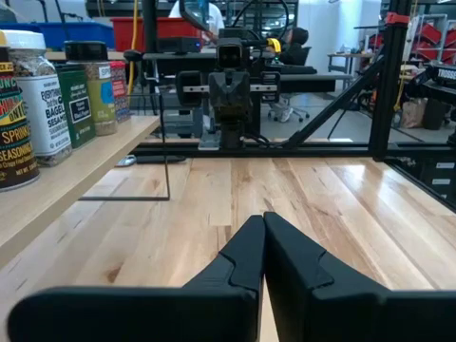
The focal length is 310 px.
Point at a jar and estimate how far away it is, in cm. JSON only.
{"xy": [36, 75], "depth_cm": 24.5}
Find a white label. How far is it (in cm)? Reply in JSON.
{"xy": [42, 98], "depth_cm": 25.2}
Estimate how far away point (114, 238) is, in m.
0.43
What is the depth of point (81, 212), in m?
0.51
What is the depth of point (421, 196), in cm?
56.8
